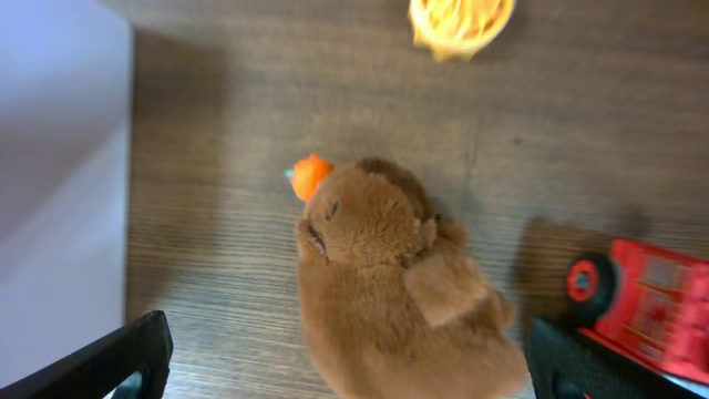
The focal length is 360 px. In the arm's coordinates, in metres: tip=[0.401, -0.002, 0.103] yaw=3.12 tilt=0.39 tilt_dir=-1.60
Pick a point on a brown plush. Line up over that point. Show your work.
Brown plush: at (407, 315)
Spot straight below the gripper: (351, 283)
Offset right in the image ≈ 0.021 m
Offset up in the image ≈ -0.011 m
Image right, in the arm's axes = (cos(yaw), sin(yaw)) = (cos(3.12), sin(3.12)) = (-1.000, 0.022)
Image up, in the arm's axes = (-sin(yaw), cos(yaw)) = (-0.022, -1.000)
Move = offset right · image right + offset up · image up = 0.021 · (-1.000, 0.022) + (-0.011) · (-0.022, -1.000) = (-0.021, 0.011) m
Goal = tip + move = (0.401, -0.002) + (-0.021, 0.011) = (0.380, 0.009) m
Distance to move = √((-0.021)² + 0.011²) = 0.024 m
Lined up before the move (within 0.02 m)? 0.024 ≥ 0.02, so no
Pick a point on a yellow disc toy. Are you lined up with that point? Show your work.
Yellow disc toy: at (456, 26)
Spot straight below the gripper: (351, 283)
Offset right in the image ≈ 0.053 m
Offset up in the image ≈ 0.119 m
Image right, in the arm's axes = (cos(yaw), sin(yaw)) = (cos(3.12), sin(3.12)) = (-1.000, 0.022)
Image up, in the arm's axes = (-sin(yaw), cos(yaw)) = (-0.022, -1.000)
Move = offset right · image right + offset up · image up = 0.053 · (-1.000, 0.022) + 0.119 · (-0.022, -1.000) = (-0.056, -0.118) m
Goal = tip + move = (0.401, -0.002) + (-0.056, -0.118) = (0.345, -0.120) m
Distance to move = √((-0.056)² + (-0.118)²) = 0.131 m
Lined up (within 0.02 m)? 0.131 ≥ 0.02, so no
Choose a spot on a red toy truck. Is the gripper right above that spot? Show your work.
Red toy truck: at (638, 288)
Spot straight below the gripper: (351, 283)
Offset right in the image ≈ 0.130 m
Offset up in the image ≈ -0.008 m
Image right, in the arm's axes = (cos(yaw), sin(yaw)) = (cos(3.12), sin(3.12)) = (-1.000, 0.022)
Image up, in the arm's axes = (-sin(yaw), cos(yaw)) = (-0.022, -1.000)
Move = offset right · image right + offset up · image up = 0.130 · (-1.000, 0.022) + (-0.008) · (-0.022, -1.000) = (-0.130, 0.011) m
Goal = tip + move = (0.401, -0.002) + (-0.130, 0.011) = (0.271, 0.009) m
Distance to move = √((-0.130)² + 0.011²) = 0.130 m
Lined up (within 0.02 m)? 0.130 ≥ 0.02, so no
